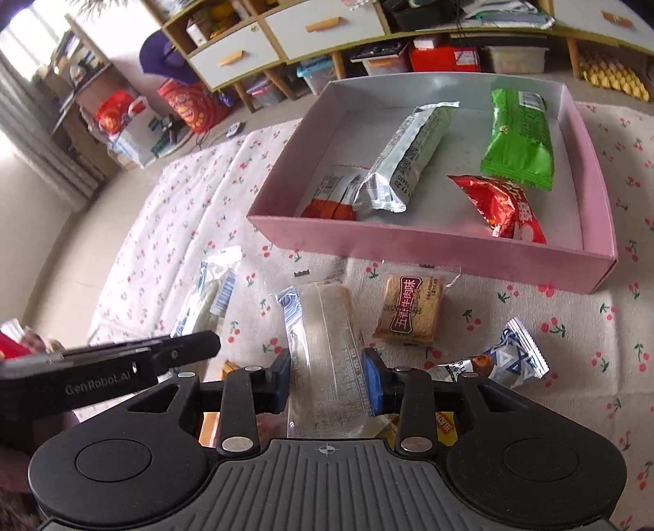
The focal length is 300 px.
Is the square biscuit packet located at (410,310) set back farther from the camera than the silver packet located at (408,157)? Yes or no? No
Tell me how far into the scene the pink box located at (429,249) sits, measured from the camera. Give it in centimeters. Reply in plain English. From the viewpoint of this photo, the pink box located at (429,249) is 17.7 cm away.
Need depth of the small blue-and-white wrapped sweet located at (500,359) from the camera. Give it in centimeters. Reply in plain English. The z-distance from the camera to the small blue-and-white wrapped sweet located at (500,359) is 14.0 cm.
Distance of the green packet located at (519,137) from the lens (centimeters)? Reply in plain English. Measured from the camera, the green packet located at (519,137) is 16.5 cm away.
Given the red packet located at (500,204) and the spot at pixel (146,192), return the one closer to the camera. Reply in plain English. Checking the red packet located at (500,204) against the spot at pixel (146,192), the one with less depth is the red packet located at (500,204).
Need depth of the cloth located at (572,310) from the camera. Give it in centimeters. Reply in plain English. From the viewpoint of this photo, the cloth located at (572,310) is 14.7 cm away.
